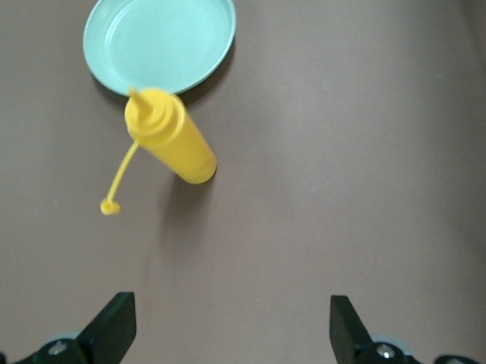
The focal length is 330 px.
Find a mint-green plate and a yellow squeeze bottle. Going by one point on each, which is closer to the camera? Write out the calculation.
Mint-green plate: pixel (158, 31), depth ≈ 44.2 cm
Yellow squeeze bottle: pixel (161, 127), depth ≈ 25.2 cm
Comparison: 25.2 < 44.2
Closer: yellow squeeze bottle
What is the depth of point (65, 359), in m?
0.098
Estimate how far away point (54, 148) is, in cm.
42.0
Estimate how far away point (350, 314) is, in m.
0.128
